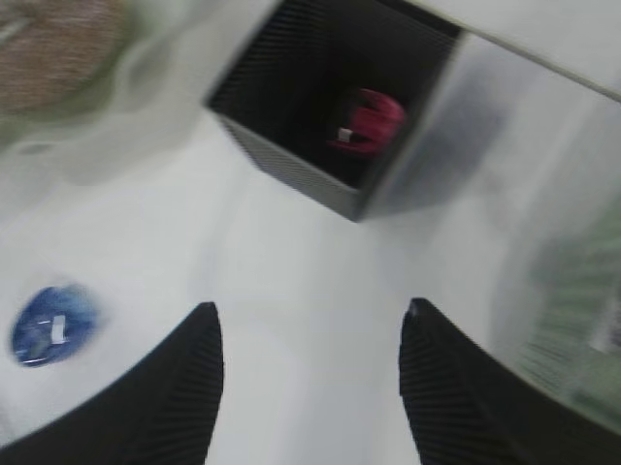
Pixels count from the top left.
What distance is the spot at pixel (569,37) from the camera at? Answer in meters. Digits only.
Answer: 0.280
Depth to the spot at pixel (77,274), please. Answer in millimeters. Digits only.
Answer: 282
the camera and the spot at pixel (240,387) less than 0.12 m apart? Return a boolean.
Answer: false
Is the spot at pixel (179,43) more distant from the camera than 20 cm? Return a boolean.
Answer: true
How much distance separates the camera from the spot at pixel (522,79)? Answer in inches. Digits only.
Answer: 10.9
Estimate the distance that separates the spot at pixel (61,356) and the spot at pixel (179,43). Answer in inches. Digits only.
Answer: 7.8
